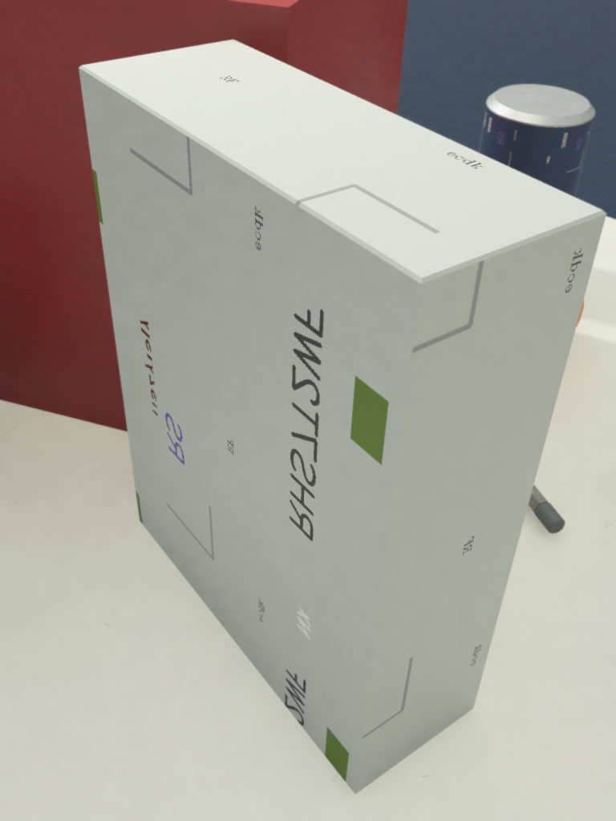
Measured point to point, the surface at (566, 82) and the box at (331, 375) are 303.8 centimeters apart.
The range from the camera to the box at (331, 375) is 21.4 centimeters.
The direct distance between the surface at (67, 184) and the surface at (587, 198) works out to 203.5 centimeters.
The surface at (25, 160) sits 37.2 centimeters from the camera.
